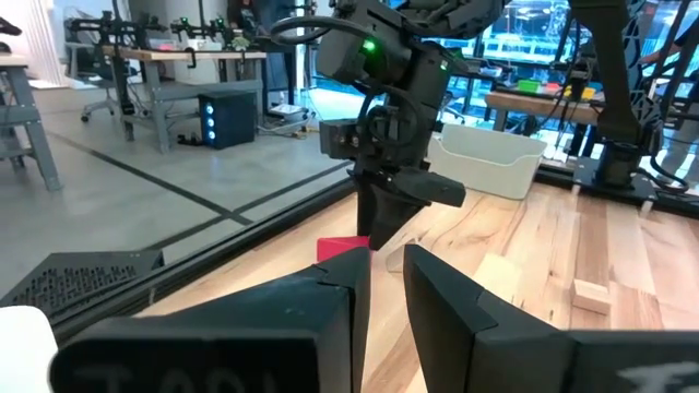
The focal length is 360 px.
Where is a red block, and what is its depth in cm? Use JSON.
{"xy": [331, 246], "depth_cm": 37.8}
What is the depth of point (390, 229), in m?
0.37
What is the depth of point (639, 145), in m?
0.59
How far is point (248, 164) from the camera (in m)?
3.02
